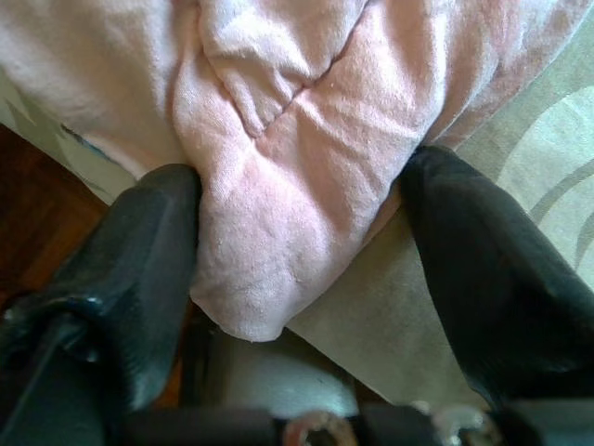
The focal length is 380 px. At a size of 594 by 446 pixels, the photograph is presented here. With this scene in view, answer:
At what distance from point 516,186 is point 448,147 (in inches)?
0.84

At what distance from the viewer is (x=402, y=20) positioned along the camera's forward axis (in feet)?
0.263

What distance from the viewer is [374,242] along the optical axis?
0.334 feet

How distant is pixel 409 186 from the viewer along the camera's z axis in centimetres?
8.9

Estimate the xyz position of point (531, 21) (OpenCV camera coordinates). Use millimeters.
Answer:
(51, -42, 77)

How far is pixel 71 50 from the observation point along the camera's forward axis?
8.6 cm

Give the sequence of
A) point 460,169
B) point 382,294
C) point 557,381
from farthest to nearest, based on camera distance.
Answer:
point 382,294 → point 460,169 → point 557,381

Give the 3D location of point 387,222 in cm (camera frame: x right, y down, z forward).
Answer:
(2.5, 0.1, 9.9)

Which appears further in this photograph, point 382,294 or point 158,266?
point 382,294

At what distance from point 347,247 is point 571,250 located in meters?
0.056

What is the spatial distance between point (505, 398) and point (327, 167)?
0.187 ft

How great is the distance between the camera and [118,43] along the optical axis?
0.262 feet

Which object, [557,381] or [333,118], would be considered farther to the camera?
[333,118]

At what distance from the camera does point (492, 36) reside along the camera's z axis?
77mm

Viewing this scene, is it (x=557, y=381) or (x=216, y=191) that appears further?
(x=216, y=191)

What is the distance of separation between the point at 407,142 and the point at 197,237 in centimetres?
5.3

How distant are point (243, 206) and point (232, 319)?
0.030 metres

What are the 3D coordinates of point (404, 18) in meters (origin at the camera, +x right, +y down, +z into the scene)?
(0.024, -0.044, 0.080)

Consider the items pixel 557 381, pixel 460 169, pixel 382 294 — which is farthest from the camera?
pixel 382 294

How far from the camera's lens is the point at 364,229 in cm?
9.0

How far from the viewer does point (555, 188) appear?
0.307 feet

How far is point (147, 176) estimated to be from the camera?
0.266 ft

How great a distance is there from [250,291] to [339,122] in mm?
45
